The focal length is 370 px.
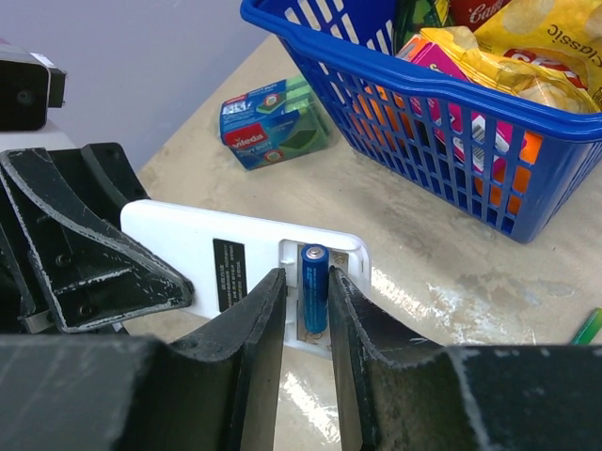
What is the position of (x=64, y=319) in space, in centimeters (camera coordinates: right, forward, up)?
(-12.8, 19.2, -4.7)

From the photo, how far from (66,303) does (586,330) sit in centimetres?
35.6

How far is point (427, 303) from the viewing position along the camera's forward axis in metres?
0.34

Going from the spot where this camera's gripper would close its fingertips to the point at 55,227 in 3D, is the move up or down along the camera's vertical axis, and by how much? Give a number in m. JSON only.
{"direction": "up", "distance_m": 0.020}

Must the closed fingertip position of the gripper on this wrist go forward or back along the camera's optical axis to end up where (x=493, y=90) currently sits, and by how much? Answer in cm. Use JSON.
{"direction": "forward", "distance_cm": 2.9}

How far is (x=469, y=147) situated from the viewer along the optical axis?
0.25 metres

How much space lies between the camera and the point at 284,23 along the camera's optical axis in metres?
0.26

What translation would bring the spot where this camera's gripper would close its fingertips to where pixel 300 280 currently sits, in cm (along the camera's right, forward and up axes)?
(-0.2, 0.0, -0.2)

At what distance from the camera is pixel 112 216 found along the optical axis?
0.719 feet

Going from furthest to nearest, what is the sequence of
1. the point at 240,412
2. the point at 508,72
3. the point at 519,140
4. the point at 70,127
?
1. the point at 70,127
2. the point at 508,72
3. the point at 519,140
4. the point at 240,412

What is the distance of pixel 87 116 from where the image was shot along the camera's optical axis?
547mm

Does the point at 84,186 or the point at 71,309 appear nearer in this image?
the point at 71,309

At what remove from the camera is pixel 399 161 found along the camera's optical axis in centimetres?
37.9

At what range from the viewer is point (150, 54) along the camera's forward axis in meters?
0.56

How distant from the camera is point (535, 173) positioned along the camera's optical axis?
22.0 centimetres

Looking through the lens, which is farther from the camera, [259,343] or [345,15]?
[345,15]

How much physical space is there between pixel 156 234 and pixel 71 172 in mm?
82

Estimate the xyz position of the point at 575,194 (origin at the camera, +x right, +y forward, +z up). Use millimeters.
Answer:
(246, 338, 34)

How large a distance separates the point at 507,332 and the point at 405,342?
0.28 meters

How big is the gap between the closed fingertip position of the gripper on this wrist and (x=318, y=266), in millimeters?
17

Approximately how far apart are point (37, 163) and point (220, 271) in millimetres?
119

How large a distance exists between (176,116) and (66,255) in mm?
496

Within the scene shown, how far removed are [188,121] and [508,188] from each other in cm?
51.1

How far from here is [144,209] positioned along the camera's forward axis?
18.2 cm

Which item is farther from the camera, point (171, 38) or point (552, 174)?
point (171, 38)

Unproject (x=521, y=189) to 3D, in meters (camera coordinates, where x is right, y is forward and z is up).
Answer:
(0.146, 0.251, 0.029)

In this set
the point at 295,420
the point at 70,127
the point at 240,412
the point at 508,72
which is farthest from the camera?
the point at 70,127
